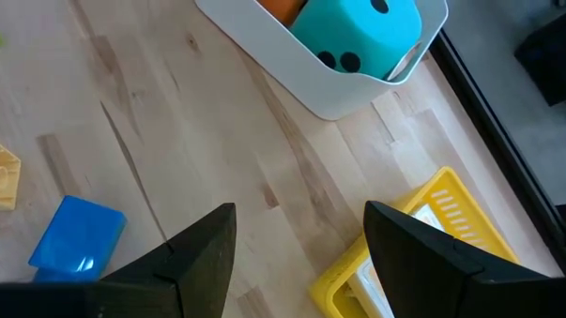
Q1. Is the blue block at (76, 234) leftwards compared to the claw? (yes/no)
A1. Yes

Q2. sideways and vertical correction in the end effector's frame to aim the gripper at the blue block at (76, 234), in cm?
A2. left by 11.8, then down by 3.4

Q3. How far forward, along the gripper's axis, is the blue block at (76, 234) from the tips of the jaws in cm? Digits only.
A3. 4.2

